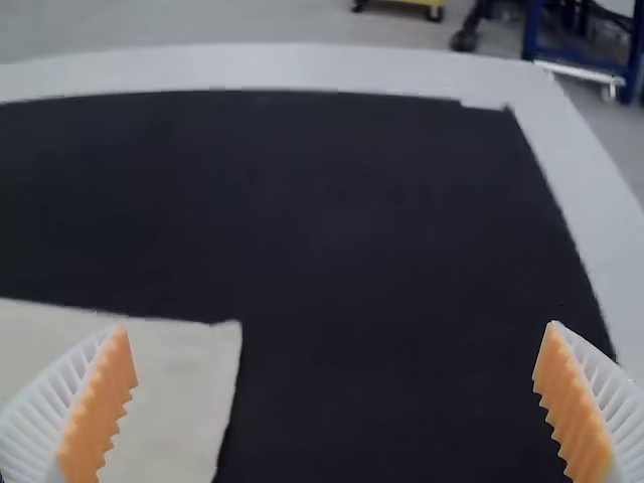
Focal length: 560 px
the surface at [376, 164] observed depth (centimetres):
61
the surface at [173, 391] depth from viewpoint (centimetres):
37
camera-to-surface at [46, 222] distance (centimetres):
52
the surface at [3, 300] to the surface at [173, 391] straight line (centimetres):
21
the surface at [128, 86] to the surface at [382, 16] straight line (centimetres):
313
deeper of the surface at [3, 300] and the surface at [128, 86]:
surface at [128, 86]
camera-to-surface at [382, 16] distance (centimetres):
352
